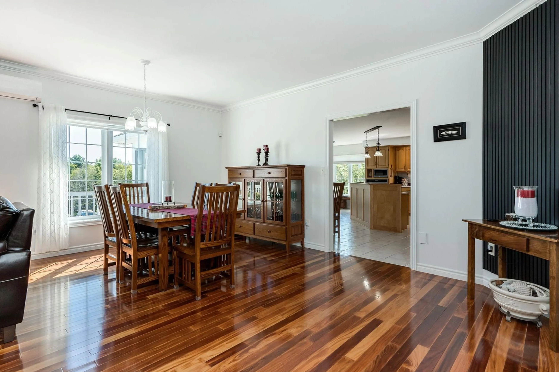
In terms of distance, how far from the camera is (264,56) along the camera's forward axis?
3.59 m

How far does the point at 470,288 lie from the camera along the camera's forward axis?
264 centimetres

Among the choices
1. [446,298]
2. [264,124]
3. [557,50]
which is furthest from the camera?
[264,124]

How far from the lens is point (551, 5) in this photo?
7.32ft

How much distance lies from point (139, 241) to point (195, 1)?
233cm

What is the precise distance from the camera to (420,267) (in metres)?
3.47

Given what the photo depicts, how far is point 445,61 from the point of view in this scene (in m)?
3.27

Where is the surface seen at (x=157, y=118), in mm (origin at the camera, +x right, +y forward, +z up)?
(-2149, 5209, 1192)

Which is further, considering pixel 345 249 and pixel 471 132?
pixel 345 249

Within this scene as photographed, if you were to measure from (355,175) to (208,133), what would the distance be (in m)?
6.64

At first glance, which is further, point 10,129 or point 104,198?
point 10,129

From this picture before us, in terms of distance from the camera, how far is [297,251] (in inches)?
176

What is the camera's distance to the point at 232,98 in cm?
547

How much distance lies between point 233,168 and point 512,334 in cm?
419

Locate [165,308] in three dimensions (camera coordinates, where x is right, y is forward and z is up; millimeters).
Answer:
(-970, 2510, -1044)

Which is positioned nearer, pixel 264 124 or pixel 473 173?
pixel 473 173

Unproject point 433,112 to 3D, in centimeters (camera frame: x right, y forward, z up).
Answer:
(175, 336, 84)

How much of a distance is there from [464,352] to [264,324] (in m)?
1.33

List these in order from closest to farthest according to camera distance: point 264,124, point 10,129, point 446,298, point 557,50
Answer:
point 557,50 → point 446,298 → point 10,129 → point 264,124

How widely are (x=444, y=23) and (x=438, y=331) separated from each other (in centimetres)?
274

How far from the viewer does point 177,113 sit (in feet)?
18.1

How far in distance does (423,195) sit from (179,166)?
4162mm

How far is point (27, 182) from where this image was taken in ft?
13.0
